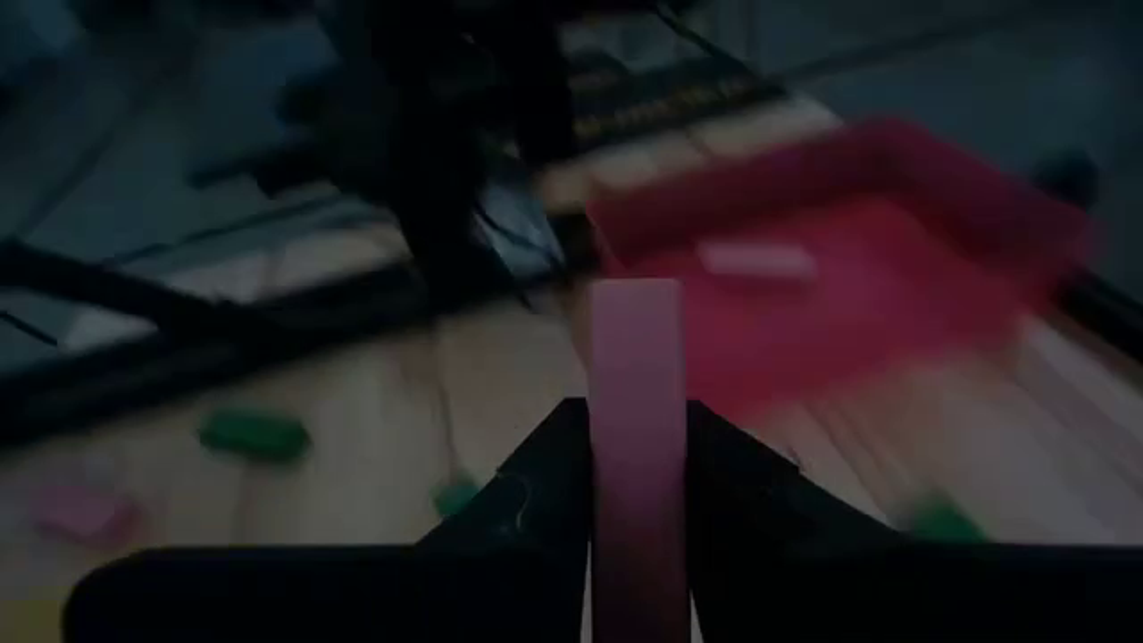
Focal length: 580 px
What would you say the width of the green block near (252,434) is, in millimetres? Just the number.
30

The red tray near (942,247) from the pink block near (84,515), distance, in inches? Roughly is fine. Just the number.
23

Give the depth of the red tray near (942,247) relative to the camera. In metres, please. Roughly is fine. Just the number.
0.40

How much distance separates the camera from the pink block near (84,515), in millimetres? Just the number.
345

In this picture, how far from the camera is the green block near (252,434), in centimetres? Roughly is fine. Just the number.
37

